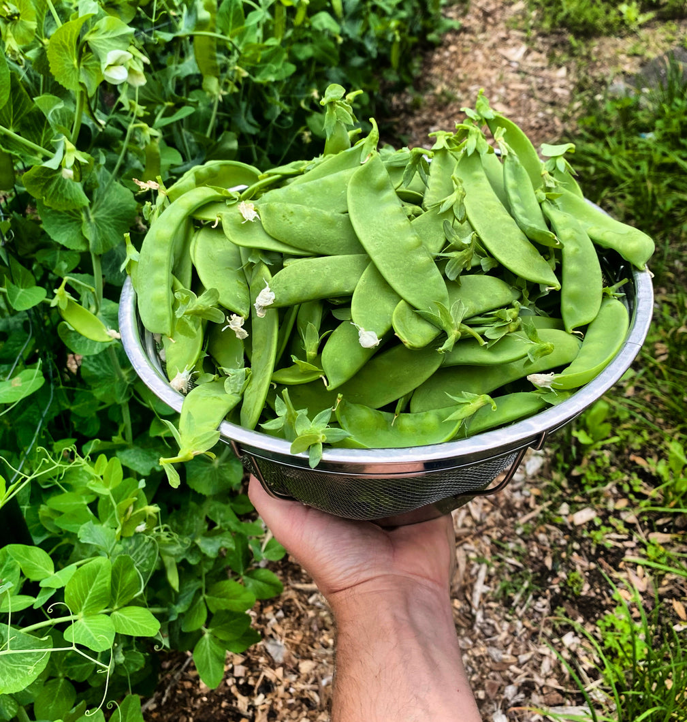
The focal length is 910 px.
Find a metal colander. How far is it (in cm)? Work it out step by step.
Pixel: (397, 469)
Edge pixels: (158, 397), (624, 372)
Apparent span = √((624 - 158)² + (397 - 372)²) = 467 px
Real span ≈ 23.5 cm
Depth = focal length · real span / apparent span = 910 · 23.5 / 467 = 45.8 cm
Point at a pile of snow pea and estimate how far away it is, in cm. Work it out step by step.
Pixel: (382, 291)
Edge pixels: (140, 316), (649, 255)
Apparent span = √((649 - 140)² + (316 - 255)²) = 513 px
Real span ≈ 26.0 cm
Depth = focal length · real span / apparent span = 910 · 26.0 / 513 = 46.1 cm
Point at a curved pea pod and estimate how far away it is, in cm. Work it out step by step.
Pixel: (493, 373)
Edge pixels: (410, 400), (579, 343)
Apparent span = √((579 - 410)² + (400 - 343)²) = 178 px
Real span ≈ 9.0 cm
Depth = focal length · real span / apparent span = 910 · 9.0 / 178 = 46.0 cm
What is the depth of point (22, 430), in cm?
54.7
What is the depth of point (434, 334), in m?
0.439
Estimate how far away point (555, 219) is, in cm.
49.0
